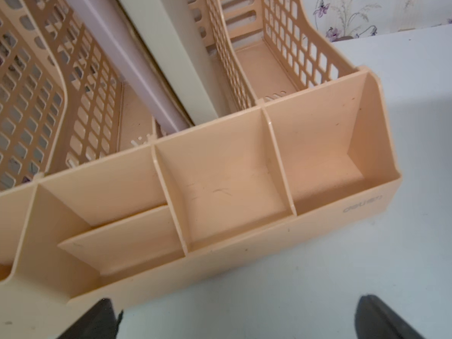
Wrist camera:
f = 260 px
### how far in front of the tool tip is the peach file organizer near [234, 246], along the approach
Roughly 7.4 centimetres.

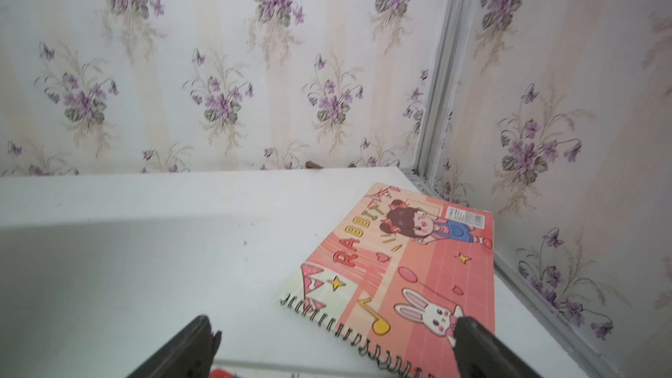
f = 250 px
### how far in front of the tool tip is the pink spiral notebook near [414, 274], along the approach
Roughly 14.6 centimetres.

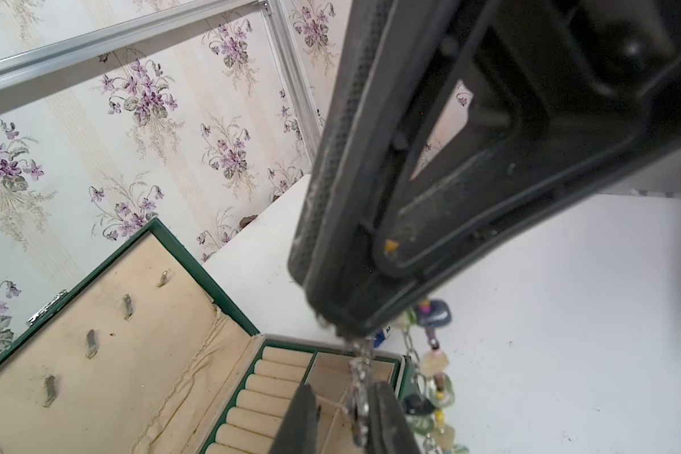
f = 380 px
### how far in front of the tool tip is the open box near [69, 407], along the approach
Roughly 13.4 centimetres.

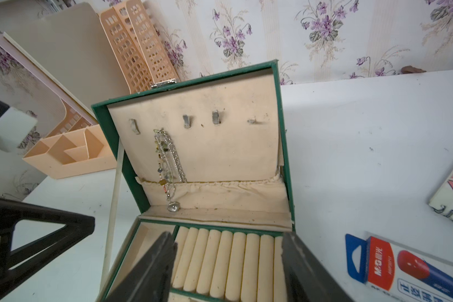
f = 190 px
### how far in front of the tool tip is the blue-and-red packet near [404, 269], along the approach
Roughly 5.3 centimetres.

